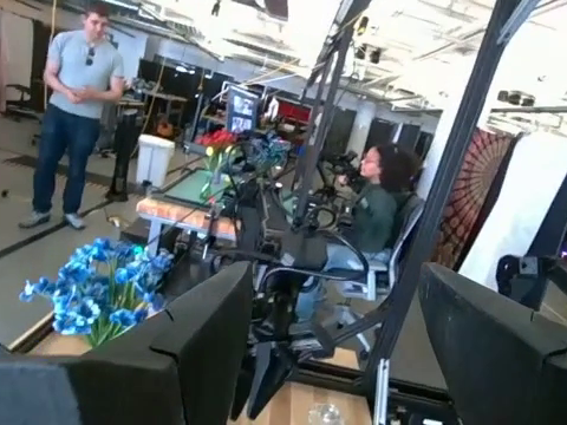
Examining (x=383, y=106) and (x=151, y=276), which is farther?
(x=383, y=106)

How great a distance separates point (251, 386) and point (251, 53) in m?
5.38

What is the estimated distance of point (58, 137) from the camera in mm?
3183

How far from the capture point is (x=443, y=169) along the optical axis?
0.75 meters

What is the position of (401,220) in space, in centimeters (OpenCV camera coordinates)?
(71.3, 4.7, 227.9)

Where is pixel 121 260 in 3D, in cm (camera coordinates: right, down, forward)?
(-25.8, 7.6, 62.4)

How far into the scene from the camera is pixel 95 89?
10.098 feet

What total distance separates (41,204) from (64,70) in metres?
1.15

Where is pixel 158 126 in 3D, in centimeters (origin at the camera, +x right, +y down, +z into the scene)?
(-170.9, -118.0, 538.9)

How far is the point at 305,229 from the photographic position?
0.49 m

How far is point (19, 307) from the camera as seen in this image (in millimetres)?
2276

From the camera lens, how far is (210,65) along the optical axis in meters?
5.32

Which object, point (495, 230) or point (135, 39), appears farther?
point (135, 39)

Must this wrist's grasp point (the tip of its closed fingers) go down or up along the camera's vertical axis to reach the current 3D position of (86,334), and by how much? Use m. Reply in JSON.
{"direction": "down", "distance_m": 0.164}

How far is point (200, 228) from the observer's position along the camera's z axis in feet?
6.15

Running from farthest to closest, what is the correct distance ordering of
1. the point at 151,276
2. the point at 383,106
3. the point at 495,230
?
the point at 383,106, the point at 495,230, the point at 151,276

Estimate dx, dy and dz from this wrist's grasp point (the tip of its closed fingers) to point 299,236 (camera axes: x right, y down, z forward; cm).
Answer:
(0.4, 1.1, 37.5)

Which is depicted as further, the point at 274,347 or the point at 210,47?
the point at 210,47

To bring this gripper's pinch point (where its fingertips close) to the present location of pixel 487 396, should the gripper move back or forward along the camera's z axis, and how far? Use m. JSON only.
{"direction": "back", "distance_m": 0.038}

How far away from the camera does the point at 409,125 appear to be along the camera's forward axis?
5047mm

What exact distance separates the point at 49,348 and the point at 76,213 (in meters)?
3.10

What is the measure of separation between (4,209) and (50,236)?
64.0cm

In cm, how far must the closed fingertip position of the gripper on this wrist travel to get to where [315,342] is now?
35.0

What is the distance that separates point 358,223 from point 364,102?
3322mm

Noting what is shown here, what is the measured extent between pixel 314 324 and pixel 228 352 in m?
0.36

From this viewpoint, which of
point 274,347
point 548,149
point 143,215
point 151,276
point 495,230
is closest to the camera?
point 274,347

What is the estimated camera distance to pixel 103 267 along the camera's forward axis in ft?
2.02
